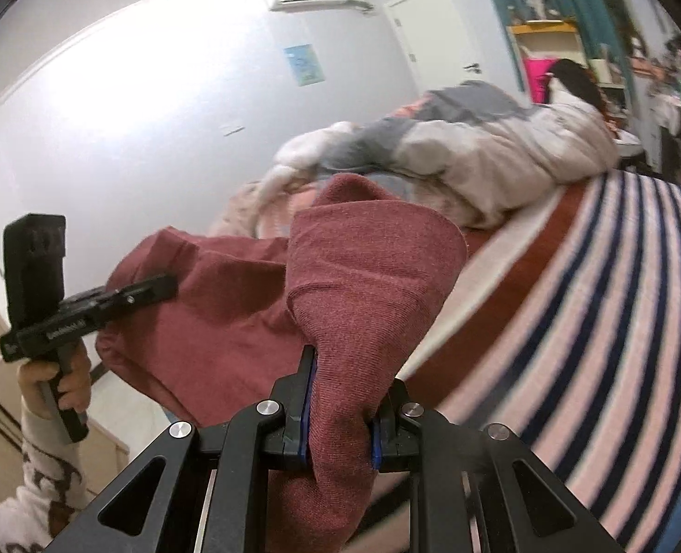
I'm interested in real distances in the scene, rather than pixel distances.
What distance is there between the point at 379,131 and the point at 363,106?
2.32 metres

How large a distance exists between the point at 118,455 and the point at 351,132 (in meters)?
1.71

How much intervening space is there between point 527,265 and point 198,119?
219.1 cm

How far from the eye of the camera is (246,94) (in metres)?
1.84

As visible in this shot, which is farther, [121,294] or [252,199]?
[252,199]

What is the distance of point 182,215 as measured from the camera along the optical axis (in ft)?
6.00

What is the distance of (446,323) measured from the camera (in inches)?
17.16

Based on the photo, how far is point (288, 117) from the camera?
2098 mm

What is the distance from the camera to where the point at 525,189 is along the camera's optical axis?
0.57 meters

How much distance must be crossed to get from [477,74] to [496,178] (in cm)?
261.9

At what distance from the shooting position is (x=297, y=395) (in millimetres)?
85

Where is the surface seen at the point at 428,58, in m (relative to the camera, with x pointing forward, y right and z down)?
(2.359, 0.991, -2.420)

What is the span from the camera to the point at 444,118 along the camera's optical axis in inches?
26.19

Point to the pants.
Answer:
(230, 318)

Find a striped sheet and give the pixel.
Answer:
(596, 327)

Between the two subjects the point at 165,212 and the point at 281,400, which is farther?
the point at 165,212

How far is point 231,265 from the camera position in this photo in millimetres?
192

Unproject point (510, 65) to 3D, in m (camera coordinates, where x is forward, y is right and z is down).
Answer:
(1.760, 1.605, -1.981)
